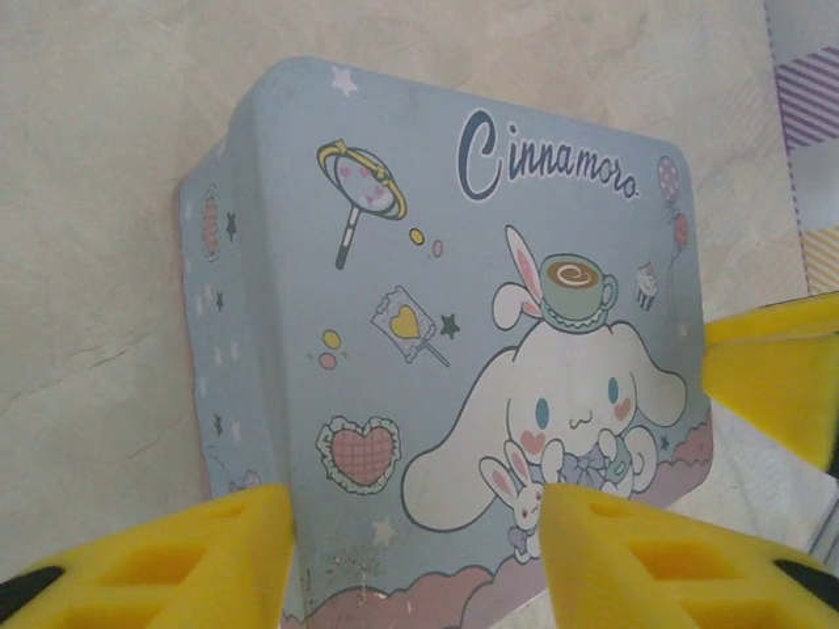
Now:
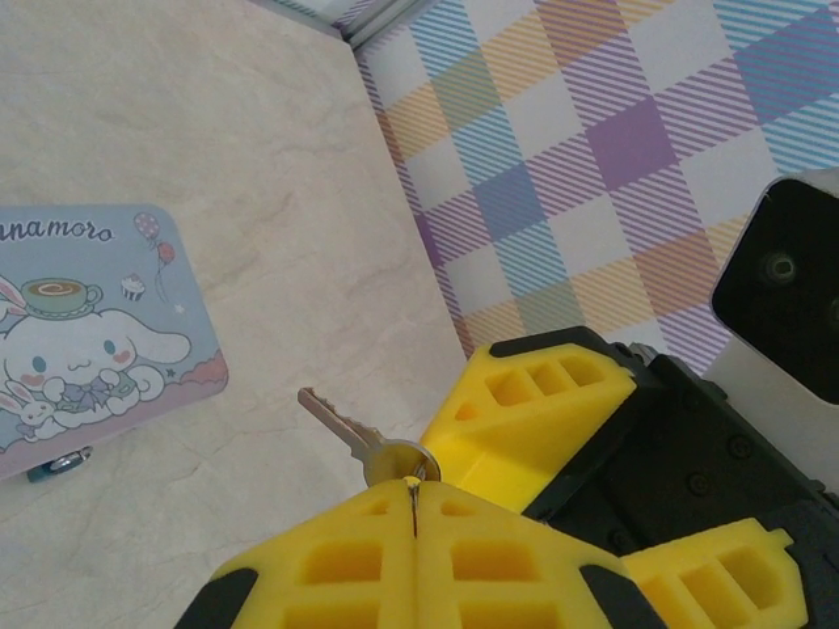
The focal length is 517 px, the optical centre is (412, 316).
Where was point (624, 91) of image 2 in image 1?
out of view
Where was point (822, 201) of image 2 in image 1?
moved
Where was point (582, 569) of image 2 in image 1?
on the gripper
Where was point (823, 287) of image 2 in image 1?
moved
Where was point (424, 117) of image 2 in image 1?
out of view
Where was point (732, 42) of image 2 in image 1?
out of view
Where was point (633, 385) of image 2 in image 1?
moved
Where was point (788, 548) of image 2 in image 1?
out of view
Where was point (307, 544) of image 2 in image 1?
on the gripper
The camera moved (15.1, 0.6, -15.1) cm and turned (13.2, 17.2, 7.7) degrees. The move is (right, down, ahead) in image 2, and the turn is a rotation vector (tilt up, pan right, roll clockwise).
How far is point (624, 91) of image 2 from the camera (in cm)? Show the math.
In image 1: out of view, so can't triangulate
Depth by eye ≈ 64.3 cm
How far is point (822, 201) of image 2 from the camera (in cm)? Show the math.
In image 1: it moved, so can't triangulate
Depth by eye ≈ 11.5 cm
